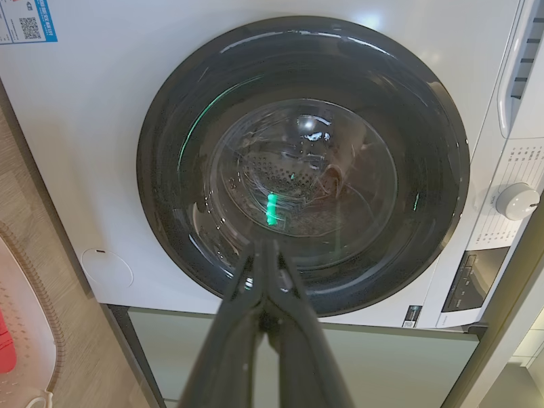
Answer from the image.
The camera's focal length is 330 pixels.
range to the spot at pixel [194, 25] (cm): 41.1
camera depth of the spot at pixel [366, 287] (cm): 56.2
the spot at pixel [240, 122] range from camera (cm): 47.5
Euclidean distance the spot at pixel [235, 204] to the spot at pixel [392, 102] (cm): 28.8
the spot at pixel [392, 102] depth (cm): 40.2
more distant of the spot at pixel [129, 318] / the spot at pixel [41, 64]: spot at pixel [129, 318]
